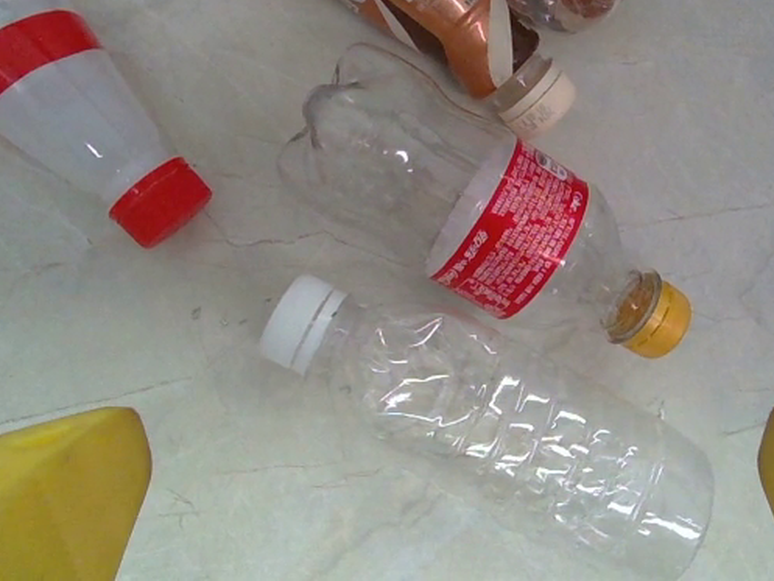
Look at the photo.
- If the red-capped bottle near (53, 106) and the yellow cap near (665, 321) traded places in a tray, with the yellow cap near (665, 321) moving to where the red-capped bottle near (53, 106) is, which way in the image would the yellow cap near (665, 321) move, left or right?
= left
- With a horizontal ruler's zero at the left edge of the photo, which has the larger reading, the red-capped bottle near (53, 106) or the yellow cap near (665, 321)?
= the yellow cap
